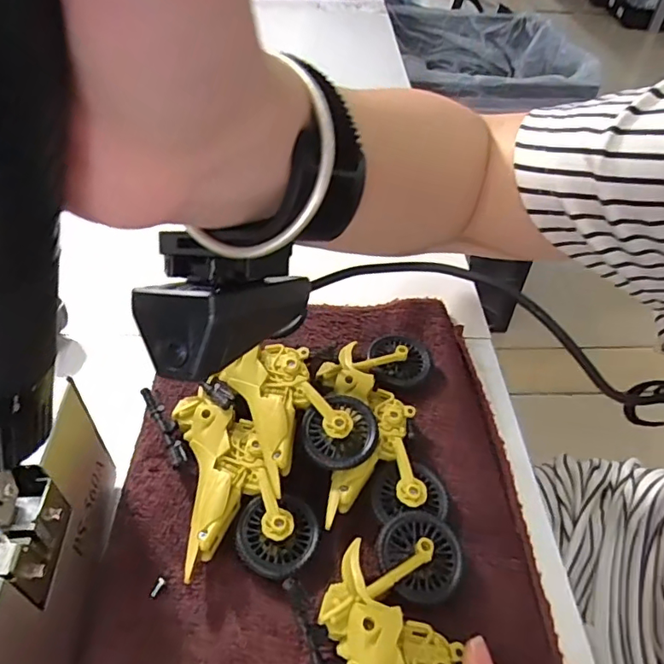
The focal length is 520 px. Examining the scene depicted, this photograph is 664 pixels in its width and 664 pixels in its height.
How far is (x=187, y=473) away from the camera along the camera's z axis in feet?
0.88

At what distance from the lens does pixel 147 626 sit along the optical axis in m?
0.22

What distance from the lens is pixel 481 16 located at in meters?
1.27

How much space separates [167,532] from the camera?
247 millimetres

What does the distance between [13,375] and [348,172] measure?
108 mm

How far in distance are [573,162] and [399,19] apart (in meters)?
1.21

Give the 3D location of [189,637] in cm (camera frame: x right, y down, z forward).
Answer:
(-5.9, 12.6, 22.1)

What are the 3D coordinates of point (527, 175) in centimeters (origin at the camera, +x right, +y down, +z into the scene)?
(9.8, -7.8, 26.1)

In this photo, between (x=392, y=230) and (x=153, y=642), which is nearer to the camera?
(x=153, y=642)

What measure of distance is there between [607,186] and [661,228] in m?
0.03

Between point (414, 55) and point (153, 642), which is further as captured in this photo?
point (414, 55)

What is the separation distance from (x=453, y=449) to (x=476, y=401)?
37 mm

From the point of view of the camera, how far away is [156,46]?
8.9 cm

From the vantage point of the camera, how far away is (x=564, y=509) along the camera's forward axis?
40.9cm

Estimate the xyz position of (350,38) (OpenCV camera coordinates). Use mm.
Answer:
(31, -502, 881)

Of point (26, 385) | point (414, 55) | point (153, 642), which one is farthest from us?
point (414, 55)

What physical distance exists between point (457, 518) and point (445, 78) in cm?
88.5

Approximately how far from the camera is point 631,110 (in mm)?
230

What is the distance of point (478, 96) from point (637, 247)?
0.82 metres

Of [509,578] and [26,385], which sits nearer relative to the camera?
[26,385]

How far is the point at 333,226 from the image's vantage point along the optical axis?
0.17m

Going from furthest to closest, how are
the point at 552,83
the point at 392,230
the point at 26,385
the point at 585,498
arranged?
the point at 552,83 > the point at 585,498 > the point at 392,230 > the point at 26,385

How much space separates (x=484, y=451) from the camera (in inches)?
11.22
